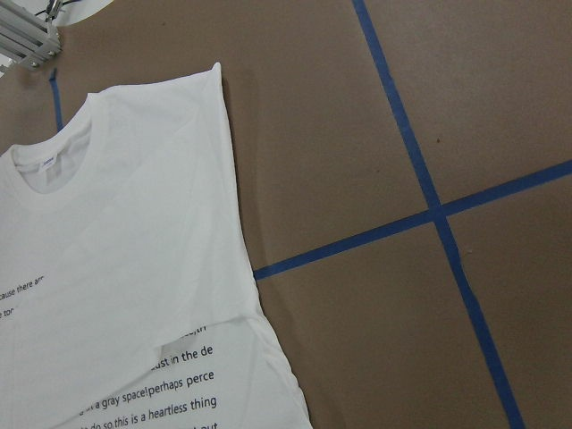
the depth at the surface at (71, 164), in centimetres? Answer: about 51.7 centimetres
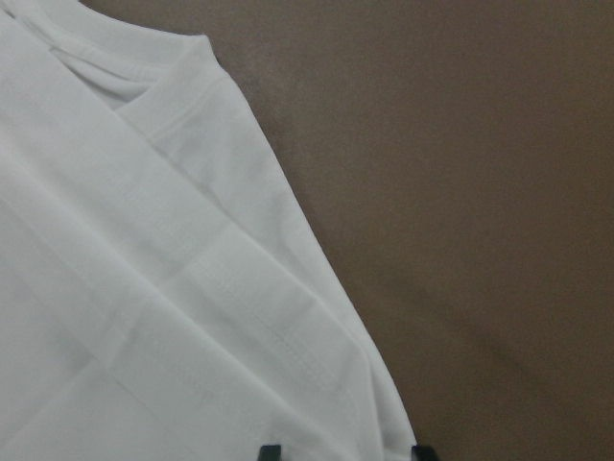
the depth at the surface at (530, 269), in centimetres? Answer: about 16.3 centimetres
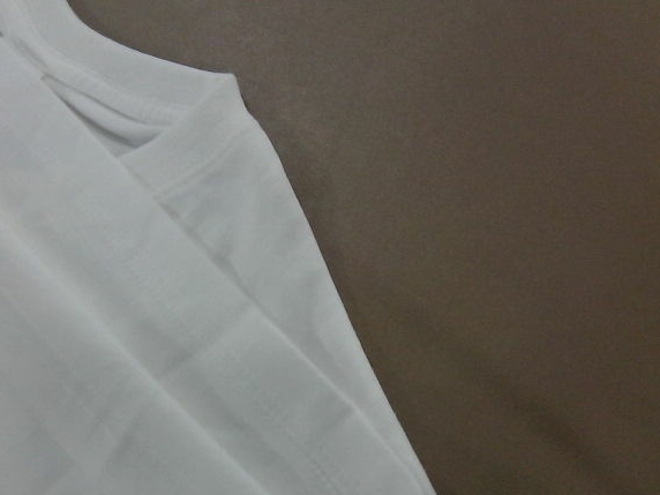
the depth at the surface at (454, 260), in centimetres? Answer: about 17.9 centimetres
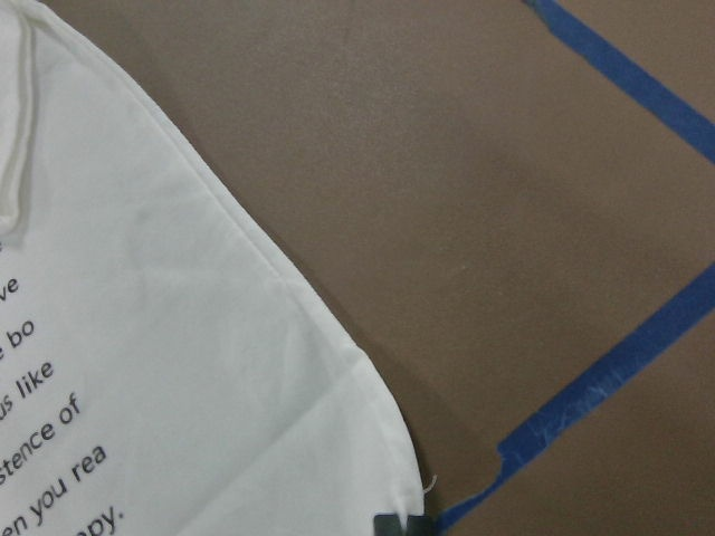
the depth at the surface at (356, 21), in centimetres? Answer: about 21.4 centimetres
